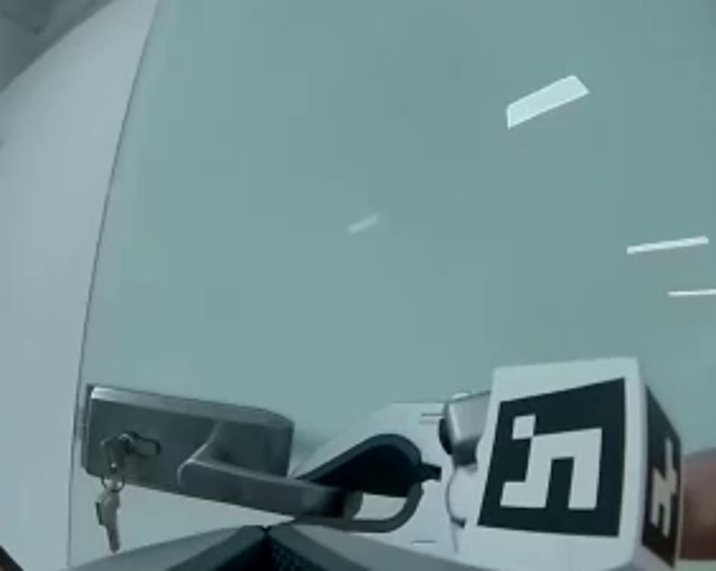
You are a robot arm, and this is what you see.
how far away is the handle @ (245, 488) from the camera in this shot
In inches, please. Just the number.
7.5
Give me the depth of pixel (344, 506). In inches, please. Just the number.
8.6
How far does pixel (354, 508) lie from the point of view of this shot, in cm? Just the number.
22.6
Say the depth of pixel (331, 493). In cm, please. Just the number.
21.5
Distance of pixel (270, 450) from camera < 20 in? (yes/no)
yes
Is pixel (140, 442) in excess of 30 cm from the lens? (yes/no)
no
